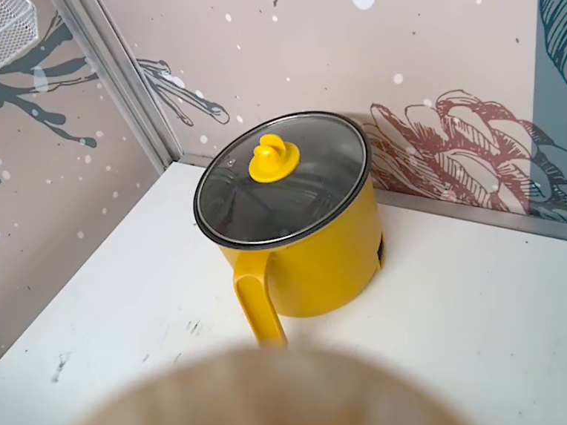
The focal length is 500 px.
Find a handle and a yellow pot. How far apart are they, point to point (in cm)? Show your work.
Handle: at (253, 294), depth: about 41.6 cm
Yellow pot: at (287, 210), depth: about 42.8 cm
Difference in the image plane: about 7.2 cm
Depth difference = 42.8 - 41.6 = 1.2 cm
Straight-line distance = sqrt(difference in the image plane^2 + depth difference^2) = sqrt(7.2^2 + 1.2^2) = 7.3 cm
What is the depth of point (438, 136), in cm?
52.5
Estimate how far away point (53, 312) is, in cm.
64.6
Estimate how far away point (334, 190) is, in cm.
43.0
